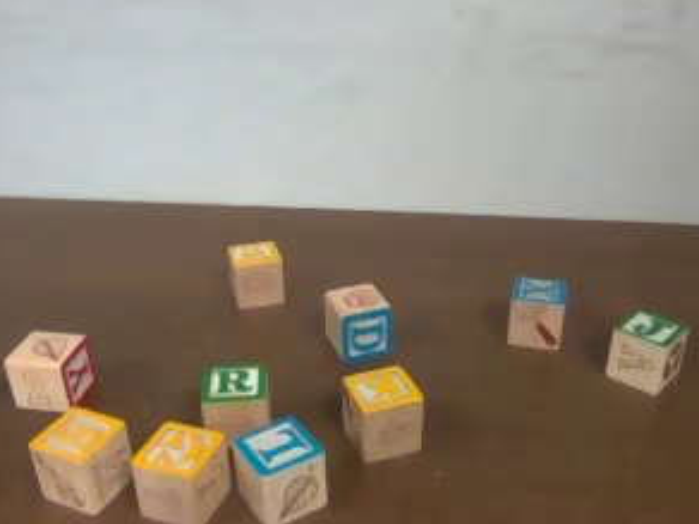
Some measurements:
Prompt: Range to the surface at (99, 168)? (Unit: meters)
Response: Somewhere near 0.667 m.

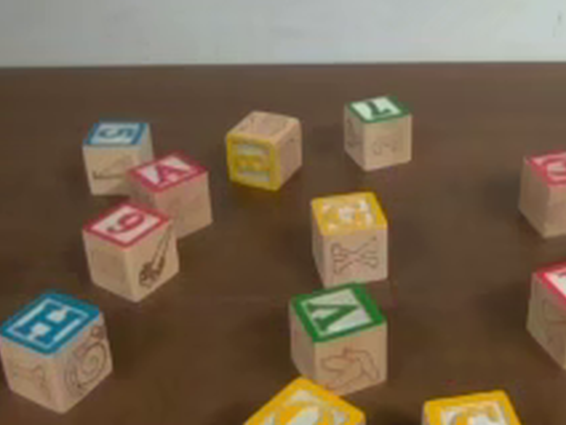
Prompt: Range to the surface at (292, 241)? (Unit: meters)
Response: Somewhere near 0.439 m.

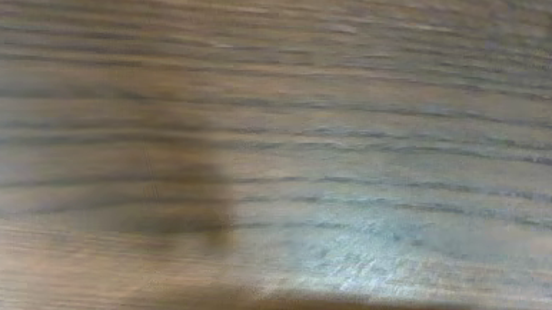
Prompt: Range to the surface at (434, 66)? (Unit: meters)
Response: Somewhere near 0.098 m.

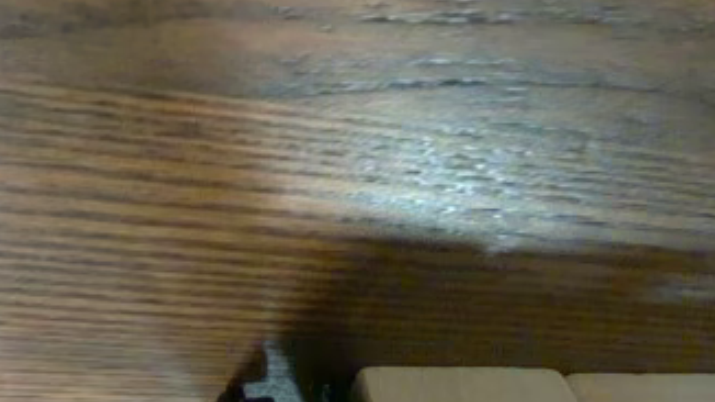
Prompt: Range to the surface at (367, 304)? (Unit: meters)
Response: Somewhere near 0.089 m.

